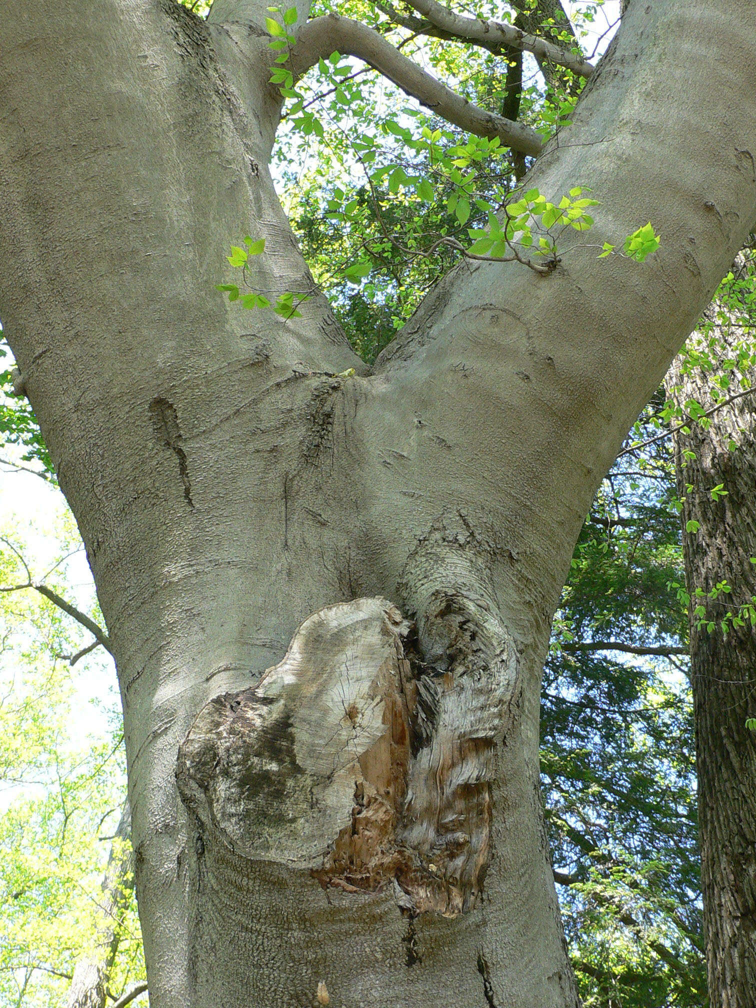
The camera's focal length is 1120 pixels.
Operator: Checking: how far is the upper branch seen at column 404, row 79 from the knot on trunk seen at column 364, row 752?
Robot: Around 1.74 m.
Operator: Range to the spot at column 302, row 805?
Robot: Around 1.22 m.
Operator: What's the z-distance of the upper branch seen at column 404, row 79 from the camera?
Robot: Around 2.49 m.
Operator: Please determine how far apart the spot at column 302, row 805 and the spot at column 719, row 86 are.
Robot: Around 1.26 m.
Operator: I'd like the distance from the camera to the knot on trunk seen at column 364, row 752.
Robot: Around 1.26 m.
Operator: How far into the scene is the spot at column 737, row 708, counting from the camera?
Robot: Around 3.07 m.
